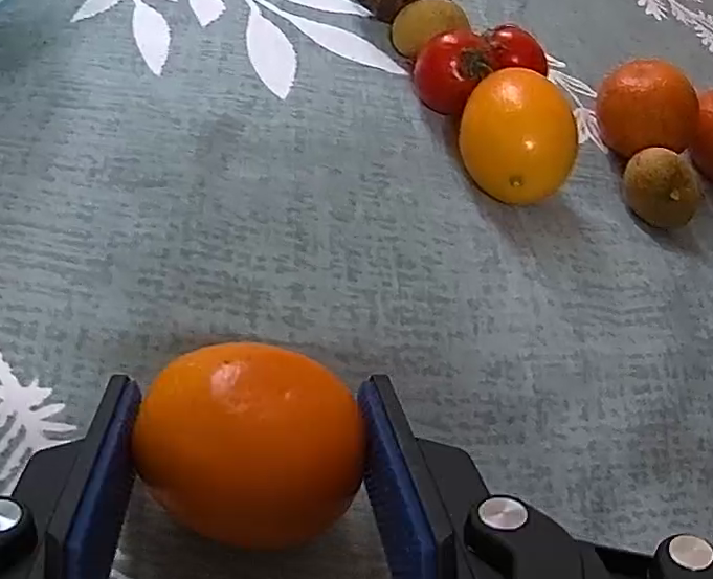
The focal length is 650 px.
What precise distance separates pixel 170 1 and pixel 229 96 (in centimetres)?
6.5

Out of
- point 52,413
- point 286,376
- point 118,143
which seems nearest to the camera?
point 286,376

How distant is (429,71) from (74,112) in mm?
115

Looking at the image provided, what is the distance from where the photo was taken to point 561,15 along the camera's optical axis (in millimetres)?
284

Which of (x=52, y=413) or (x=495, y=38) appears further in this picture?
(x=495, y=38)

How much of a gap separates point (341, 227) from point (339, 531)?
3.15 inches

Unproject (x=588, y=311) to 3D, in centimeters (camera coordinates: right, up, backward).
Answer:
(6.5, -0.7, -17.2)

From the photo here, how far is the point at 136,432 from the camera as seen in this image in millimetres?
105

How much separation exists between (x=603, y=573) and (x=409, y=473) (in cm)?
3.3

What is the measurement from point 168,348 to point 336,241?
5.3 cm

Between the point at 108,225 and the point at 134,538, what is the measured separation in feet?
0.265

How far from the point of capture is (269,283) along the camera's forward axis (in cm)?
15.7

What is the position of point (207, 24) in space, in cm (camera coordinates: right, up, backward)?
(-5.3, 9.8, -22.0)

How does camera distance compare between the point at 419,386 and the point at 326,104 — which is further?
the point at 326,104

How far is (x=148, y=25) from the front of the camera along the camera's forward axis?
214mm

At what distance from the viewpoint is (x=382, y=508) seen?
0.101 meters

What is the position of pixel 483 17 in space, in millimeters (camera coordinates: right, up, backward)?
(60, 118, -265)

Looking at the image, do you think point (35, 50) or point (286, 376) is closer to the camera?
point (286, 376)

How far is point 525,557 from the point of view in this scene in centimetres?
7.5

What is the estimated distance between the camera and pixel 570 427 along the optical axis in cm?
15.0

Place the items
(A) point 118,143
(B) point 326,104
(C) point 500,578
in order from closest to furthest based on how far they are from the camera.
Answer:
(C) point 500,578
(A) point 118,143
(B) point 326,104

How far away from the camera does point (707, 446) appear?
0.506ft

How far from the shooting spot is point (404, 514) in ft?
0.290
